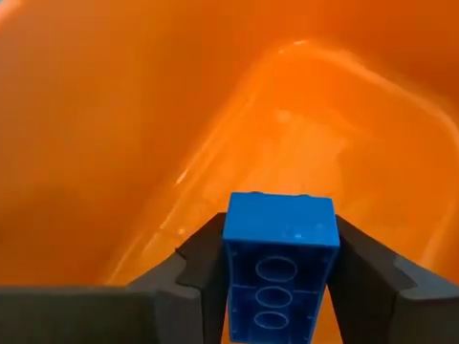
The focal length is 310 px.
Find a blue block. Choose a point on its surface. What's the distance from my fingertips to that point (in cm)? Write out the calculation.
Where the fingertips would meet: at (279, 229), depth ≈ 11.0 cm
Blue block: at (280, 235), depth ≈ 7.9 cm
Forward = object depth - fingertip depth = 7.9 - 11.0 = -3.1 cm
Right of the fingertips ≈ -0.2 cm
Down from the fingertips ≈ -0.4 cm
Total distance = √(forward² + right² + down²) = √((-3.1)² + (-0.2)² + (-0.4)²) = 3.1 cm
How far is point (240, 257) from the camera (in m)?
0.081
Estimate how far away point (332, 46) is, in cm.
21.5
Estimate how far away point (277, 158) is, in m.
0.192
